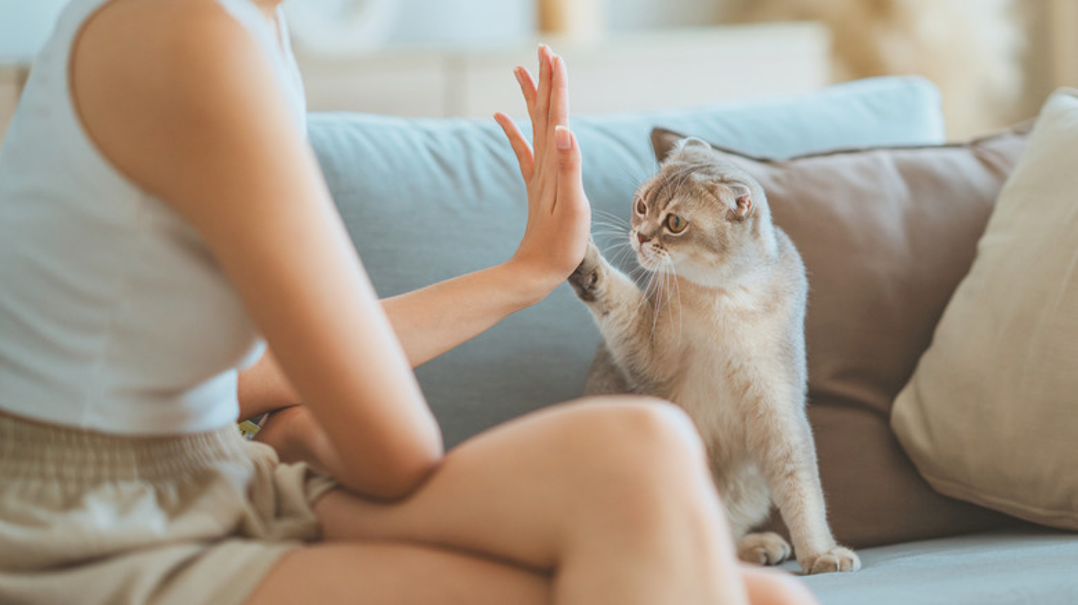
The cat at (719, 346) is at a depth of 1.27 m.
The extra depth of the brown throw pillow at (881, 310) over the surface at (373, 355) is 0.41 m.
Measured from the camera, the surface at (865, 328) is 1.33 m away.
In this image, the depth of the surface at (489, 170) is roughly 1.40 m.
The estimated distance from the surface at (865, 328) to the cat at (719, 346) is 0.14 m.
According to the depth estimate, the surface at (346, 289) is 0.92 m from the camera.
